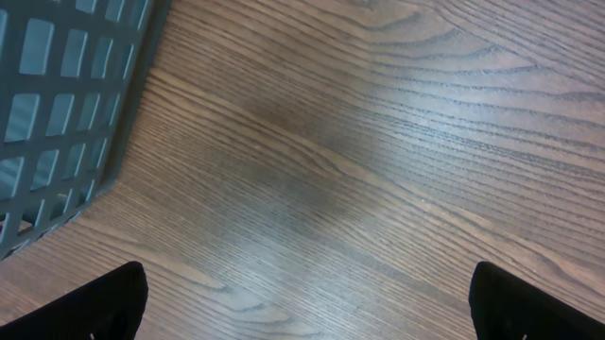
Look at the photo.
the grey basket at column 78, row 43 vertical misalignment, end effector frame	Up: 0.06 metres
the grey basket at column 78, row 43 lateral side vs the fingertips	Left
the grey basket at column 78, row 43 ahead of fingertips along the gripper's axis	0.11 metres
